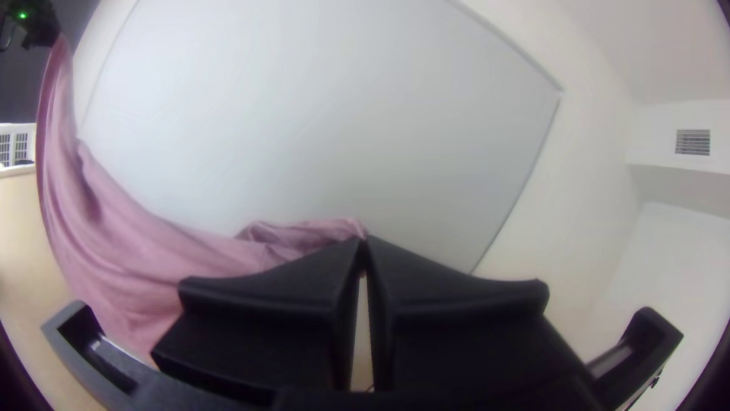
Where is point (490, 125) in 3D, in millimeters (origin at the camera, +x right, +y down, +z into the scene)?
(402, -156, 764)

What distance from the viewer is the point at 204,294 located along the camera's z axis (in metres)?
0.036

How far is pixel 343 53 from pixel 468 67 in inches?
15.62

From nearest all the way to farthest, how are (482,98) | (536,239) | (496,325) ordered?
(496,325) < (536,239) < (482,98)

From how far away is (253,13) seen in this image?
704 mm

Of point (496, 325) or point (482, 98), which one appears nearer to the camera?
point (496, 325)

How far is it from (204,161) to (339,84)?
0.502m

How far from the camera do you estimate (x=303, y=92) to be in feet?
2.403

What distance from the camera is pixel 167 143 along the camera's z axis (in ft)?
2.376

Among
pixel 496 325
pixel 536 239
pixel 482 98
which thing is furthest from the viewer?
pixel 482 98

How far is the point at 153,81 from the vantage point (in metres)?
0.704

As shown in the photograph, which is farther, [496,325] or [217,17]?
[217,17]

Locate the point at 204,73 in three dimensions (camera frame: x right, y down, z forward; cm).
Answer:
(-54.6, -34.1, 71.3)

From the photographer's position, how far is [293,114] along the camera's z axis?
2.415 ft

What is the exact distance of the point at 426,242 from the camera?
0.790 m

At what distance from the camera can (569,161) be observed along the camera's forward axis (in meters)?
0.639

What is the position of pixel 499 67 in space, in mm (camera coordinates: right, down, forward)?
(455, -363, 749)

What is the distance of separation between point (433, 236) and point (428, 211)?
0.274 feet

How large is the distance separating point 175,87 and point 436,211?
3.266 ft

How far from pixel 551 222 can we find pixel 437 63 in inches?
23.91

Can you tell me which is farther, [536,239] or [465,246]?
[465,246]

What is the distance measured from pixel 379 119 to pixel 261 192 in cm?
41.5

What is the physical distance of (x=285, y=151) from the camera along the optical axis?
0.744 meters
